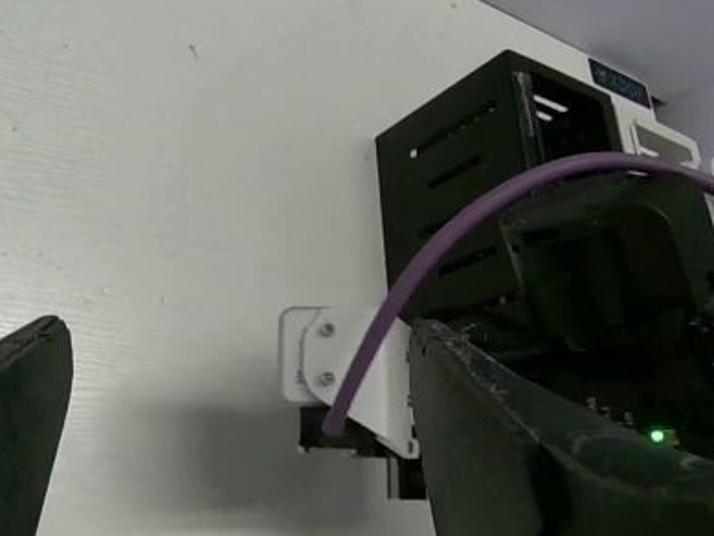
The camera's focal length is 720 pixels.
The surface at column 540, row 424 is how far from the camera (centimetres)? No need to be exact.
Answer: 9
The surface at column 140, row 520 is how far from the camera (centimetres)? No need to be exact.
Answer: 36
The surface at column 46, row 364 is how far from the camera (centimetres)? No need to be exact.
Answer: 13
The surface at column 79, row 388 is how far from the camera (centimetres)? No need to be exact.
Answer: 36
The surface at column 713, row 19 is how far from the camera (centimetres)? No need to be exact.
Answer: 78
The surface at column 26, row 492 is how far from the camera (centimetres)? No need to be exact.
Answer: 12
